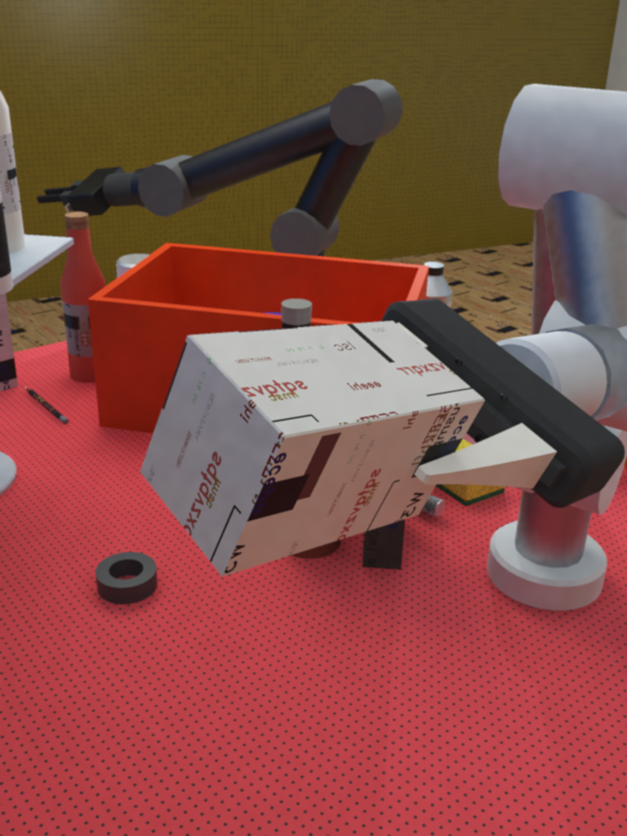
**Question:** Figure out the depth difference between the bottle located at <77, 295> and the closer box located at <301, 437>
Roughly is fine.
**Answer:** 0.9 m

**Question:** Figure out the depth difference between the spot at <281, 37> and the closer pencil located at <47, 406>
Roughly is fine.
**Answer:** 2.5 m

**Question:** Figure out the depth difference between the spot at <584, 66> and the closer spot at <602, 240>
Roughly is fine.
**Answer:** 3.8 m

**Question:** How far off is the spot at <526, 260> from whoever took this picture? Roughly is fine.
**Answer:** 4.4 m

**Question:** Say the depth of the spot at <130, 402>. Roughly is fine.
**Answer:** 1.1 m

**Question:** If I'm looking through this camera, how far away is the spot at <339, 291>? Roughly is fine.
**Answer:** 1.2 m

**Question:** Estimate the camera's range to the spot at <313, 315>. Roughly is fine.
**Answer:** 1.3 m

